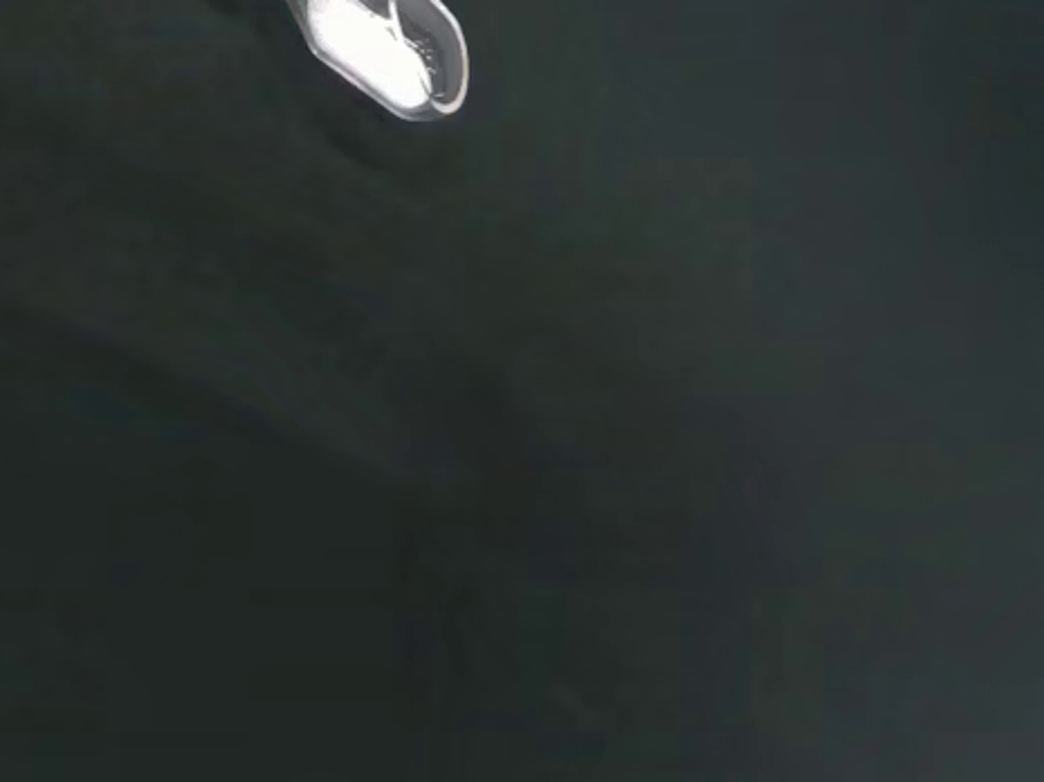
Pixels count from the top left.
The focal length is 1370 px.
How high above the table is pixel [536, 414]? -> 0.0 centimetres
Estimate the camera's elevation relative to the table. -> 28.9 centimetres
